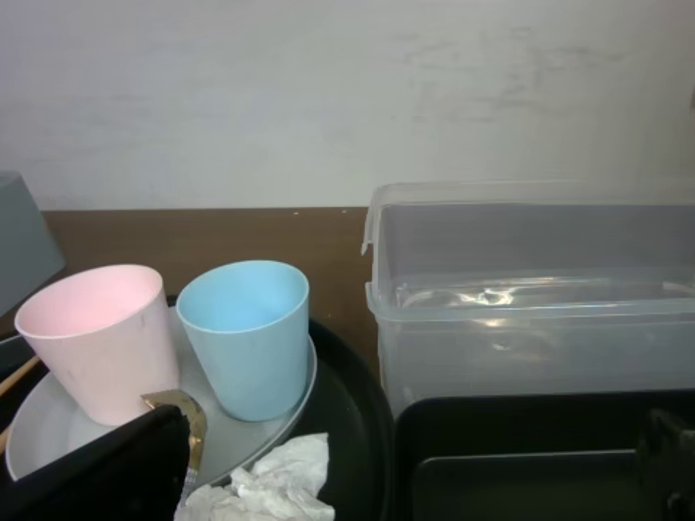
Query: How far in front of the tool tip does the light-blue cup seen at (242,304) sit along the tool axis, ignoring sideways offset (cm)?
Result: 20.5 cm
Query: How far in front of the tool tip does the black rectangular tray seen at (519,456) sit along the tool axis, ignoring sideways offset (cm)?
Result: 14.0 cm
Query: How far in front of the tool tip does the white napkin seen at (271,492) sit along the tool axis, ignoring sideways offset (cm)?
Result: 9.1 cm
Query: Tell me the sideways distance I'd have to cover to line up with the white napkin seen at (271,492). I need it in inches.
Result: left: 2.7 in
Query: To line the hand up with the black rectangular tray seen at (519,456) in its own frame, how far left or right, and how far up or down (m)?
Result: right: 0.066 m, then down: 0.158 m
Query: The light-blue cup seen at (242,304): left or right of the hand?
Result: left
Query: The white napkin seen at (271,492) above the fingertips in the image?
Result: no
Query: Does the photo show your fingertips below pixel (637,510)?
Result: no
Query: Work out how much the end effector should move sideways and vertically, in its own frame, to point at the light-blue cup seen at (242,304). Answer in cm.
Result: left: 11.5 cm, then down: 9.0 cm
